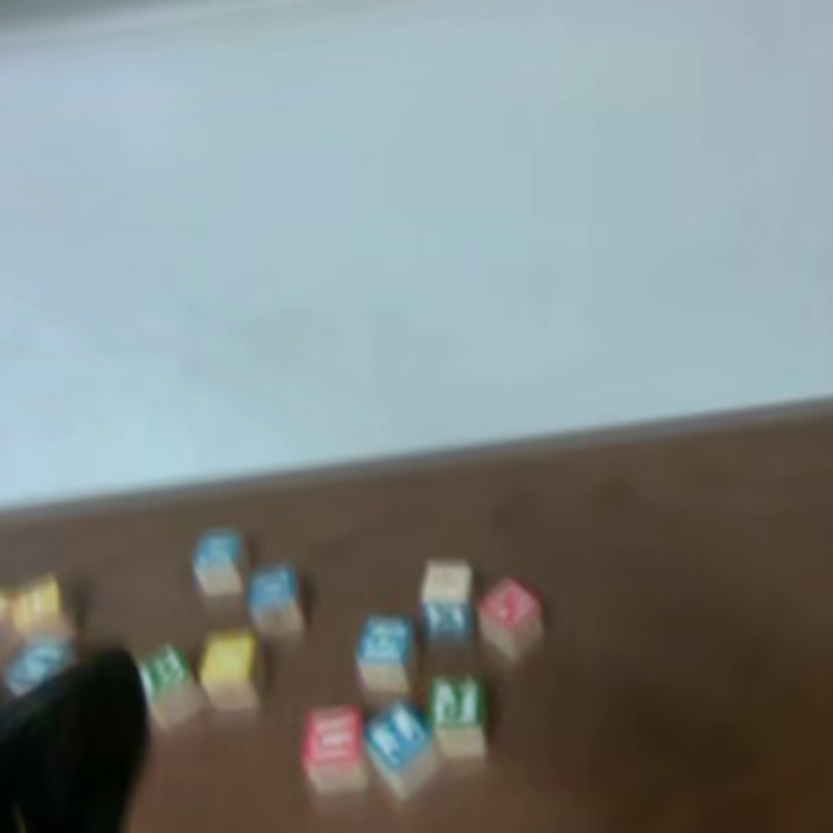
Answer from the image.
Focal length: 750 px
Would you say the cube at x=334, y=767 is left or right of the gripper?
Left for the cube at x=334, y=767.

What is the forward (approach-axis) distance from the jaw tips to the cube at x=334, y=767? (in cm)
About 22.0 centimeters.

